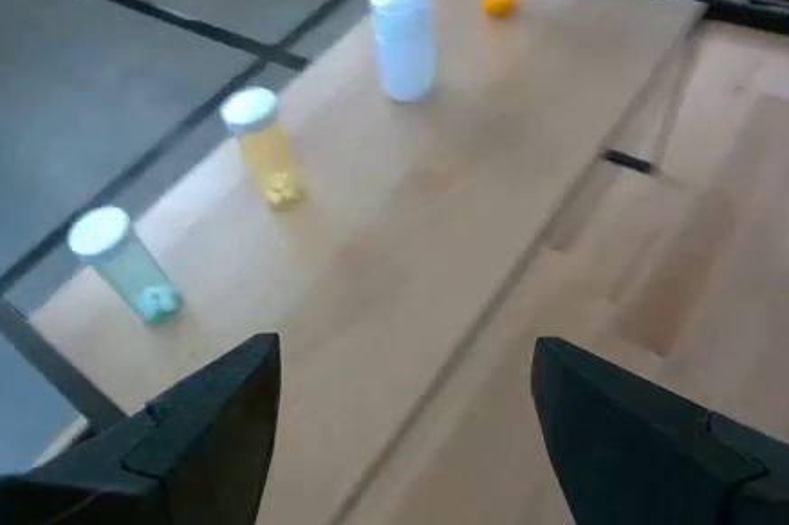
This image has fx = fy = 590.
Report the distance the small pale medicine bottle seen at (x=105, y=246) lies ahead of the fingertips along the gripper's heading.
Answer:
13.0 centimeters.
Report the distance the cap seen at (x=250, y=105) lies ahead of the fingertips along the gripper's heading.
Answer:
19.0 centimeters.
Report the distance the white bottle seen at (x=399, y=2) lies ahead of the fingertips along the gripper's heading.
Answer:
24.5 centimeters.
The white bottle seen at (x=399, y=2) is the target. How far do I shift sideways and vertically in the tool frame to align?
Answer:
Right by 0.8 centimeters / up by 8.0 centimeters.
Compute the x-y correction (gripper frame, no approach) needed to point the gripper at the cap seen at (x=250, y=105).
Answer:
Left by 6.5 centimeters / up by 3.1 centimeters.
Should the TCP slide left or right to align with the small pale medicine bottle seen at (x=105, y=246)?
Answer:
Left.
